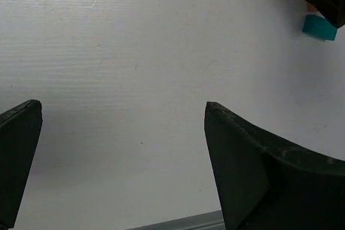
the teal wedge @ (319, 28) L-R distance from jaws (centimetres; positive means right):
26.0
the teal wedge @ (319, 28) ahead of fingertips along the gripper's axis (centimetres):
22.4
